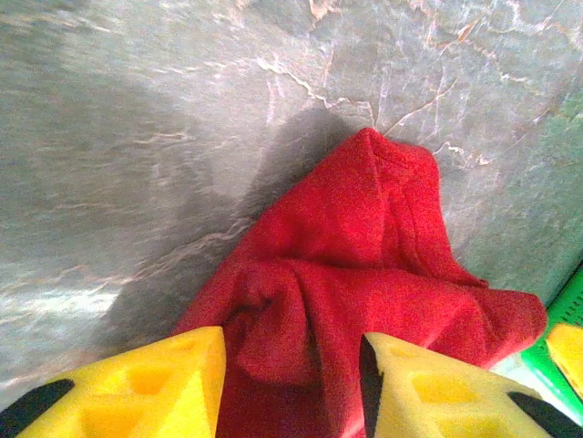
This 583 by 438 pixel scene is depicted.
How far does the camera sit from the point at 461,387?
0.068 m

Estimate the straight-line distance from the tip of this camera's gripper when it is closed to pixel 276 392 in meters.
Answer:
0.022

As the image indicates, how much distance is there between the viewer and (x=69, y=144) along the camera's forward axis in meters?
0.083

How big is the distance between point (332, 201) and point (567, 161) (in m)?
0.229

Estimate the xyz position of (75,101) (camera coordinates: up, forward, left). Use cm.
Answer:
(2.6, 7.9, 4.7)

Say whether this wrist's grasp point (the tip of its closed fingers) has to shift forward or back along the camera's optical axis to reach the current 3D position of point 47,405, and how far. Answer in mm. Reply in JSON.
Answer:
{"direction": "back", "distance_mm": 33}

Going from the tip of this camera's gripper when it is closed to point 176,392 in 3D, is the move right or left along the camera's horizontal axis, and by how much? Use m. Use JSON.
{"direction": "left", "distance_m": 0.021}

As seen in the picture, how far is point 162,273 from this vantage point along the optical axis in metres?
0.113

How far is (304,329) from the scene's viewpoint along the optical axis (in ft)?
0.337

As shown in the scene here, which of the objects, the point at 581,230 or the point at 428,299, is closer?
the point at 428,299

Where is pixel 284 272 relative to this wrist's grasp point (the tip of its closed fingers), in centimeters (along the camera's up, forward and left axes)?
(1.9, 1.6, 0.2)

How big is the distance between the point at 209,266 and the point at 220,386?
4.2 cm

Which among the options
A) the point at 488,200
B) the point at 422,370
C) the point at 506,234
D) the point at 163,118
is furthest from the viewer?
the point at 506,234

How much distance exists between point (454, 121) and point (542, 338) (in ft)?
1.302

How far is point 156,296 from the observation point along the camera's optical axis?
11.6 cm

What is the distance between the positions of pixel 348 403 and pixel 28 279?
91 mm

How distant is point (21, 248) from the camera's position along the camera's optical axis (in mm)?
88

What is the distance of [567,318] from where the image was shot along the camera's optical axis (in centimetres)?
40.8

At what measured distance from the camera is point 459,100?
15.2 cm

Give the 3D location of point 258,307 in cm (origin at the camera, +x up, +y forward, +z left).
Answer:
(-2.7, 11.0, 0.9)

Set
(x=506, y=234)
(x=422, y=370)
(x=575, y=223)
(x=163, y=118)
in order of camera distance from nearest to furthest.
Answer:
(x=422, y=370) → (x=163, y=118) → (x=506, y=234) → (x=575, y=223)

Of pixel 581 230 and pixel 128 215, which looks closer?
pixel 128 215

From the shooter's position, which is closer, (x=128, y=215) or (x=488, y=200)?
(x=128, y=215)

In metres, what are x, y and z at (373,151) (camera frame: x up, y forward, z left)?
(0.024, 0.125, -0.030)

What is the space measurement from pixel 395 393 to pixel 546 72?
0.191 metres

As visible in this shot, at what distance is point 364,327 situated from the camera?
111 mm

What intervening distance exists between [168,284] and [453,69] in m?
0.134
